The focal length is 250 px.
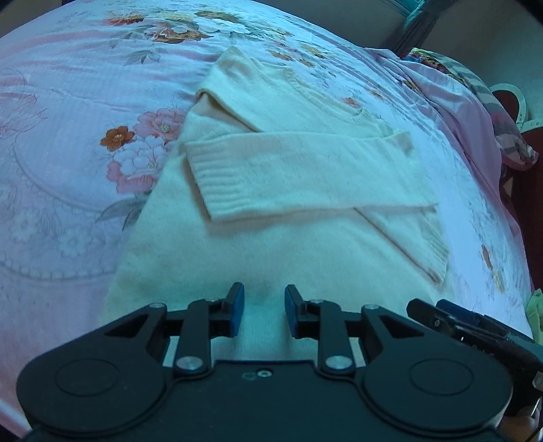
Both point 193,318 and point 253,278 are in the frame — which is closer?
point 193,318

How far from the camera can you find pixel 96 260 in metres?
0.134

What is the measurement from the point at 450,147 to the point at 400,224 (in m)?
0.588

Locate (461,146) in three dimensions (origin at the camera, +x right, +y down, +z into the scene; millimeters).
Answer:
(699, -301, 658)

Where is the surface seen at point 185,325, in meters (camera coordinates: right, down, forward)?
(-0.027, 0.032, 0.079)

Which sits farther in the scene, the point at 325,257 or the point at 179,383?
the point at 325,257

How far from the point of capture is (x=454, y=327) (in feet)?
0.481

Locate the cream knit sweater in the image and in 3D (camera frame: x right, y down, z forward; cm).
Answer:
(272, 238), at (0.5, 0.6, 19.2)

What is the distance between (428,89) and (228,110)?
0.891 meters

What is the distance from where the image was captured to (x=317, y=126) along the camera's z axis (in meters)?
0.303

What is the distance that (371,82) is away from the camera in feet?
1.869

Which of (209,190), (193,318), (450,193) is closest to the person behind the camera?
(193,318)

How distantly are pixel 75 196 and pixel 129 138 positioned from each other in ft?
0.241

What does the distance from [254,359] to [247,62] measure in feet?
1.214

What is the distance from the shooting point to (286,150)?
0.796 feet

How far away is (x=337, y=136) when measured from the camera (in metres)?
0.304

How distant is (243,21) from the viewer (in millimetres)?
492

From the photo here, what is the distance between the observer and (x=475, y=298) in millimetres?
291
